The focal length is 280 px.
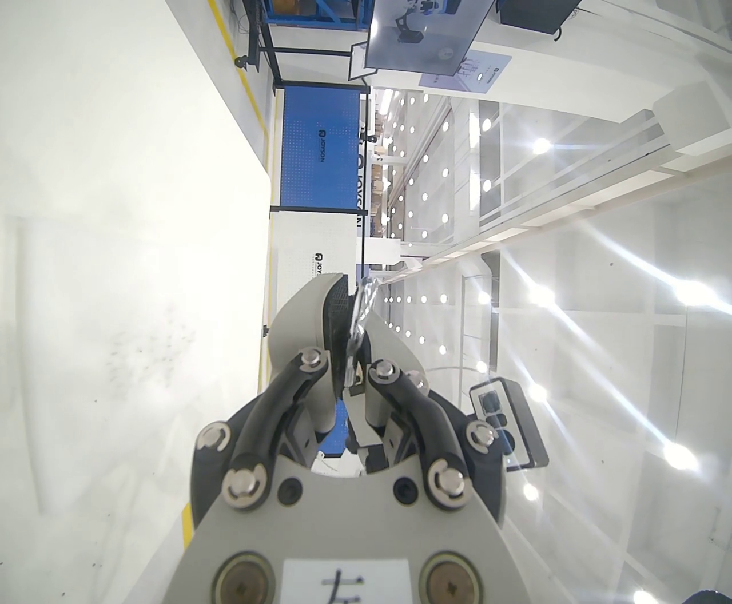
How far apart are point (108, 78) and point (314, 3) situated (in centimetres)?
308.2

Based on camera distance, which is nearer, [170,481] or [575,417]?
[170,481]

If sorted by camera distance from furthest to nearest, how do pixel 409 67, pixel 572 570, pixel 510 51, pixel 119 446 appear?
pixel 572 570, pixel 510 51, pixel 409 67, pixel 119 446

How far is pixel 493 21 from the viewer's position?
94.94 inches

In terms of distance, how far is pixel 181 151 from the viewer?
29.8cm

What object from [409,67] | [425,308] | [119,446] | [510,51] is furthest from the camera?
[425,308]

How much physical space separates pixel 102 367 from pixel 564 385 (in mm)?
7108

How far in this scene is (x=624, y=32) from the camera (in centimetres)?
241.2

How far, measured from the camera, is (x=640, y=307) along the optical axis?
4.522 metres

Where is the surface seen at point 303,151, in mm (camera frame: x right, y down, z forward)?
(-593, -1713, 3068)

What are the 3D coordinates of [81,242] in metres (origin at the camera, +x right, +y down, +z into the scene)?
(-0.197, -0.043, 0.184)

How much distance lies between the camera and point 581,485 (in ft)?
16.442

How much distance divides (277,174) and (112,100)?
3260 millimetres

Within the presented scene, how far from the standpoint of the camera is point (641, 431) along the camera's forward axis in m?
4.260

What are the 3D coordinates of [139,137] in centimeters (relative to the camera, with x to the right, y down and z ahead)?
(-19.3, -14.7, 23.0)

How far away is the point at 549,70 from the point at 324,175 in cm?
263.8

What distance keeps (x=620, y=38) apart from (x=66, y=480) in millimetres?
4737

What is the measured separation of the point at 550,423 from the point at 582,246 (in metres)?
3.775

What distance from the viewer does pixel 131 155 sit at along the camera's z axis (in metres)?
0.224

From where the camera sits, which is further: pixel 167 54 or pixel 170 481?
pixel 170 481

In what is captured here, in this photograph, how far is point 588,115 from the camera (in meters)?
3.259

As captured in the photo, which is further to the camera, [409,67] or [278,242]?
[278,242]

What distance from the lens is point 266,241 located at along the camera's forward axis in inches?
26.98
